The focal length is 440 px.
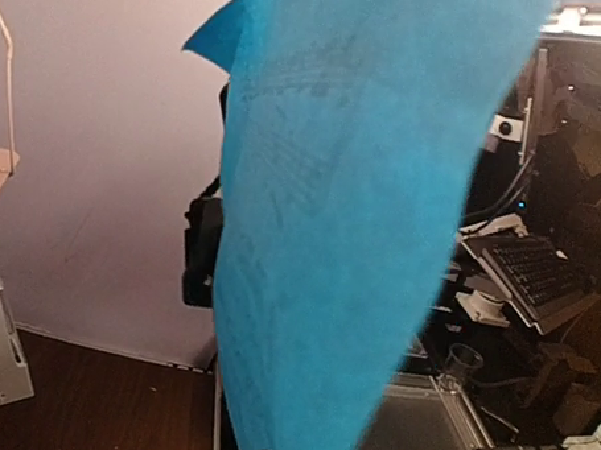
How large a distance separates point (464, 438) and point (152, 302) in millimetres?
676

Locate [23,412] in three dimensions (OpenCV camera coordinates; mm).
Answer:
(-415, 280, 536)

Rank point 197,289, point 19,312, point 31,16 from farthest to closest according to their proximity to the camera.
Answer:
point 19,312 → point 31,16 → point 197,289

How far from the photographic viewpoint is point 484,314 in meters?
1.30

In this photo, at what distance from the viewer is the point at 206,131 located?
67.7 cm

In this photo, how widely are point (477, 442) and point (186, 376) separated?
59.8cm

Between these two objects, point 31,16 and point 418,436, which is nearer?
point 31,16

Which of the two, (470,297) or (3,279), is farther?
(470,297)

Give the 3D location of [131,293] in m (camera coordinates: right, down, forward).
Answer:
(-0.308, 0.125, 0.766)

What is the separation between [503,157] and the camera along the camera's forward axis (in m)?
0.70

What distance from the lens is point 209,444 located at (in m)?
0.62

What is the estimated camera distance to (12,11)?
0.55 meters

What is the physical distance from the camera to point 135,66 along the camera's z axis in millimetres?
623

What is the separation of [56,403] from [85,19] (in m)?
0.60

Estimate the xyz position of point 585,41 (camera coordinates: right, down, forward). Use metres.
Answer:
(0.333, -0.215, 0.417)

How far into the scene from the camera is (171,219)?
2.371 feet

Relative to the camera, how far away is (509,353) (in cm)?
177.5

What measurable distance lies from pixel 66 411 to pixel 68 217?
328 mm

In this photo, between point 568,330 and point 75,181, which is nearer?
point 75,181

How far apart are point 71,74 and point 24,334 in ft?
1.53

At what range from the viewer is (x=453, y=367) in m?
0.95

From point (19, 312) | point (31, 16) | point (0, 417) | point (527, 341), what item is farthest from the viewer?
point (527, 341)

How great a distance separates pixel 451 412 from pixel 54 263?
859mm
